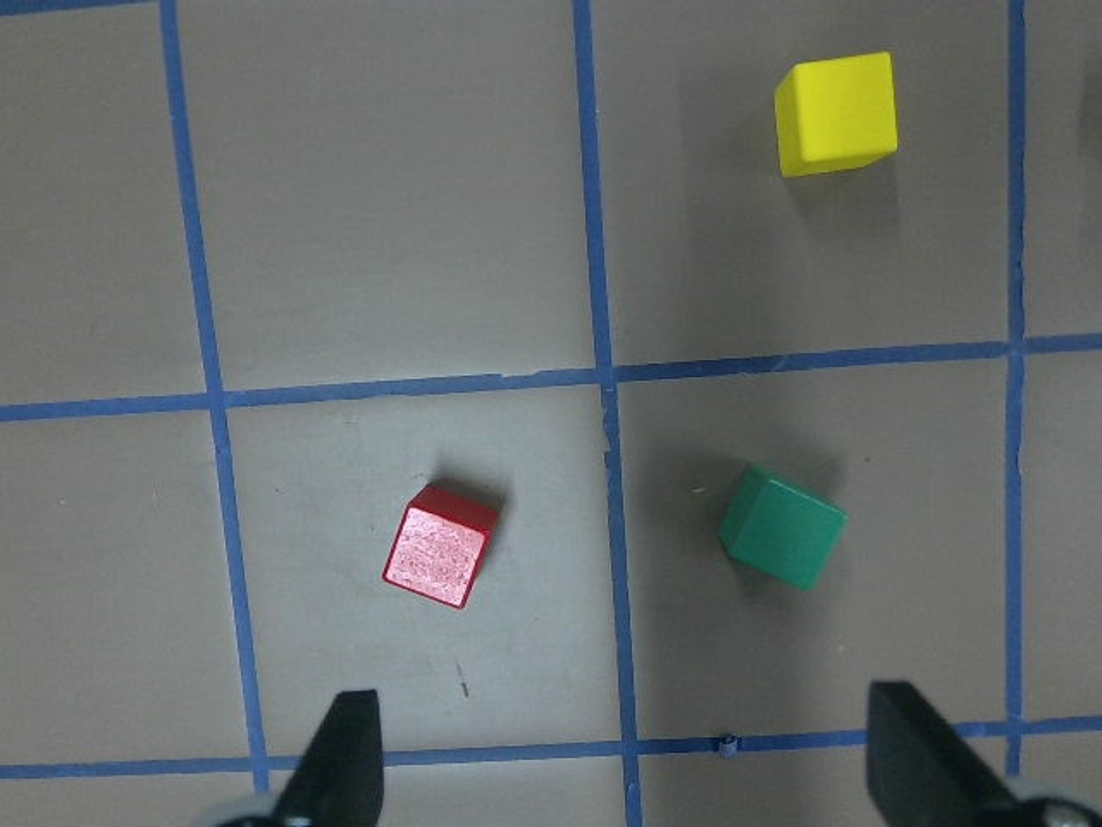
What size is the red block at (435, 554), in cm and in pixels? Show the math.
Actual size ≈ 6.2 cm
Opposite edges: (421, 595), (457, 497)
Size in pixels = sqrt((457 - 421)^2 + (595 - 497)^2) = 104 px
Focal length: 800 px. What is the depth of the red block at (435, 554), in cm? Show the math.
Depth = focal length * actual size / size in pixels = 800 * 6.2 / 104 = 47.7 cm
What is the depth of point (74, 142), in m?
0.476
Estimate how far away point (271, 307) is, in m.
0.485
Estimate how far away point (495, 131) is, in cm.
46.7
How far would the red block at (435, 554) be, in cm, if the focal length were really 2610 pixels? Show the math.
Depth = focal length * actual size / size in pixels = 2610 * 6.2 / 104 = 155.6 cm
